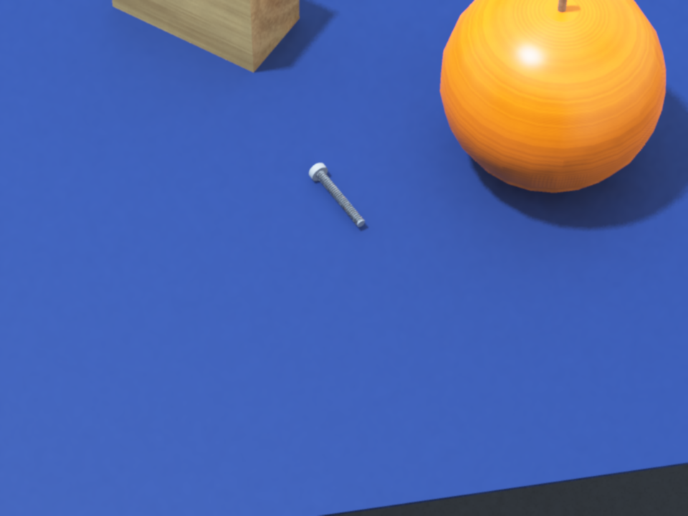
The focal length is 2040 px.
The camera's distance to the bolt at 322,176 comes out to 62.9 centimeters.
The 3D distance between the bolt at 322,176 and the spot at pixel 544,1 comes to 8.9 centimeters.
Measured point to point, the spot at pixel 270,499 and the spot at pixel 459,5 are 19.6 centimeters apart.
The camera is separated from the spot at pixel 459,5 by 67.7 centimeters.
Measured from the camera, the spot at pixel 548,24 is 58.8 centimeters away.
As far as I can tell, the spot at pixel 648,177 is 63.4 centimeters from the camera.
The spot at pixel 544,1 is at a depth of 59.3 centimeters.
